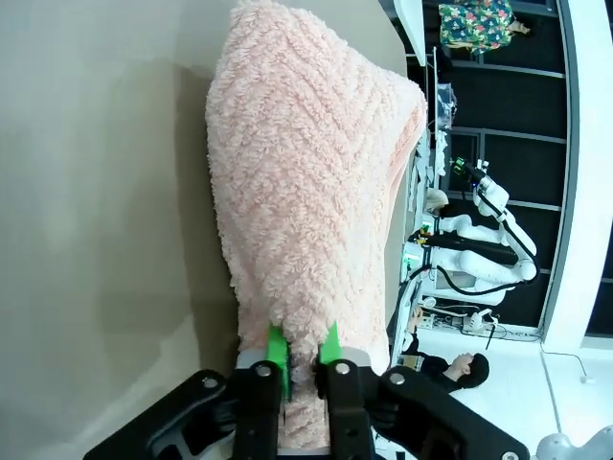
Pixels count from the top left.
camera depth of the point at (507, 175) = 12 ft.
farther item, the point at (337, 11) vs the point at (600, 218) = The point at (600, 218).
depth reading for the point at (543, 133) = 11 ft.
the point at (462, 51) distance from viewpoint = 11 ft.
